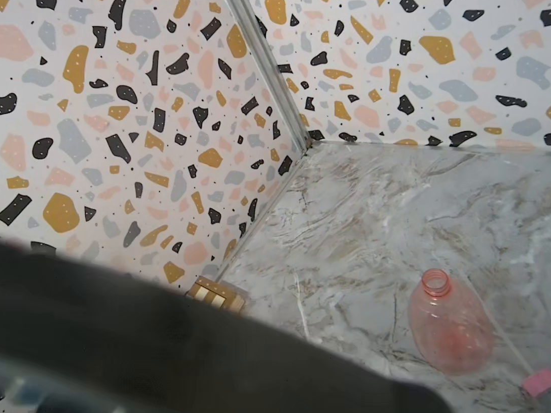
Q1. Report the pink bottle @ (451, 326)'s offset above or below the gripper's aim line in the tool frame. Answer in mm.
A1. Down by 199 mm.

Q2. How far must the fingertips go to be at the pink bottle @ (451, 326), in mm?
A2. Roughly 369 mm.

